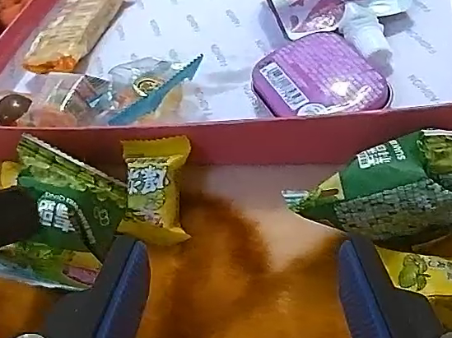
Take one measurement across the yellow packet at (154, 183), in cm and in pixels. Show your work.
Actual size ≈ 4.2 cm
Edges: (153, 243), (155, 140)
Size in the image = √((155 − 153)² + (243 − 140)²) = 103 px
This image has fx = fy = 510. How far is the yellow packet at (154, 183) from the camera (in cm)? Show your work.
Distance from the camera = focal length × actual size / size in the image = 510 × 4.2 / 103 = 20.8 cm
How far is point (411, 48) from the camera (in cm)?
23.5
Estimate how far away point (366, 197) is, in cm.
14.6
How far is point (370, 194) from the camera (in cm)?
14.6
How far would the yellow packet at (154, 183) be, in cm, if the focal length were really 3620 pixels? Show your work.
Distance from the camera = focal length × actual size / size in the image = 3620 × 4.2 / 103 = 147.6 cm
